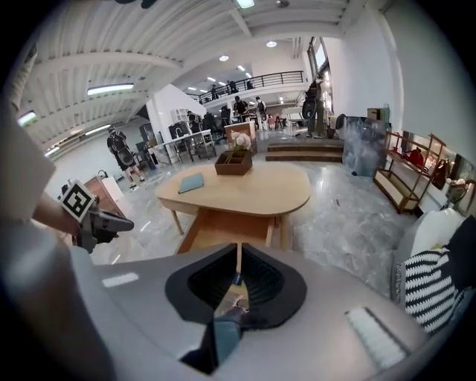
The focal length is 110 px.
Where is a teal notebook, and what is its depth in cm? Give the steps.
Position in the image: (194, 181)
Edge pixels: (180, 186), (203, 178)
Size in pixels = sqrt((203 - 180)^2 + (186 - 178)^2) = 24 px
Physical size: about 14.9 cm
Distance from the camera = focal length * physical size / size in pixels = 110 * 14.9 / 24 = 68.3 cm
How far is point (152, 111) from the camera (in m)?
2.765
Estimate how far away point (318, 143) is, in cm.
190.3
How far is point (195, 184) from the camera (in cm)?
61.8
